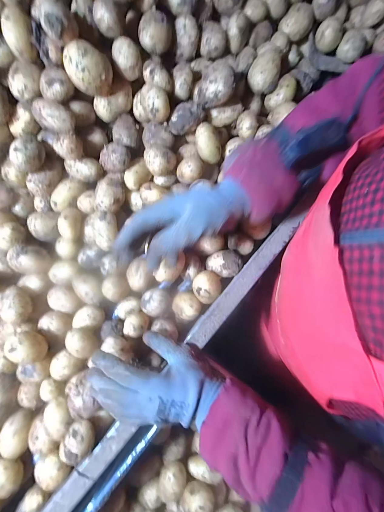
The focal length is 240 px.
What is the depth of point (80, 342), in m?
0.34
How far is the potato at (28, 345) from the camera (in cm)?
34.0
